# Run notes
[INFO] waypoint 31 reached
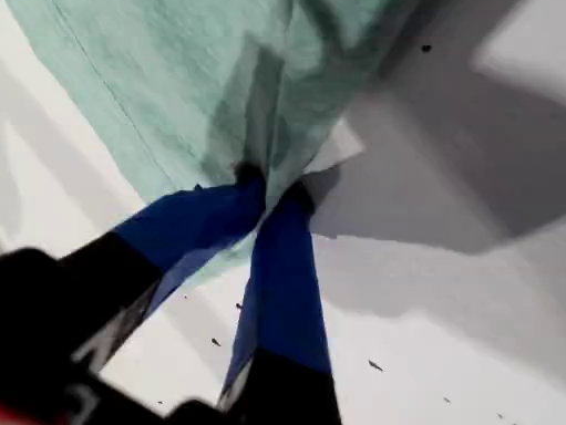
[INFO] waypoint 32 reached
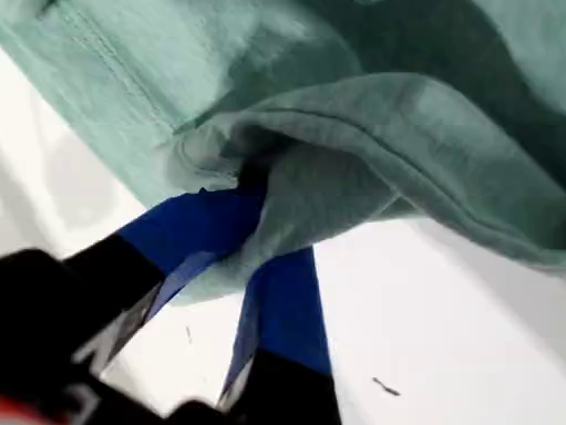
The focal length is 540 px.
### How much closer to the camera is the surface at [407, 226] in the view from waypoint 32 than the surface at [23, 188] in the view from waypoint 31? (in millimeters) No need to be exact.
88 millimeters.

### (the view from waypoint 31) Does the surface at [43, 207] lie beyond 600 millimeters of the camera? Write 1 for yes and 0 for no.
0

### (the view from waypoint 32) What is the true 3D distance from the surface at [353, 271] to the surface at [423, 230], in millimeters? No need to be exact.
37 millimeters.

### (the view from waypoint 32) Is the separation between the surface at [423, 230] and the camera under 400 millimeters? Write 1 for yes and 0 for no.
1

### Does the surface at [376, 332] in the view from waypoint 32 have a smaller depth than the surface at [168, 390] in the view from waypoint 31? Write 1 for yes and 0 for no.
1

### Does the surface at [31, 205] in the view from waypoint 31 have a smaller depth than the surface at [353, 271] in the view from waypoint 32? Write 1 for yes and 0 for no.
0

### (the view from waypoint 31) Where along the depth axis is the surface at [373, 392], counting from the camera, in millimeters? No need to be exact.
171 millimeters.

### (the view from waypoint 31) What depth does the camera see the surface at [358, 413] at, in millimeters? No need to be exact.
182 millimeters.

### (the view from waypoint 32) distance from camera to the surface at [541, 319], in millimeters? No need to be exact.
174 millimeters.

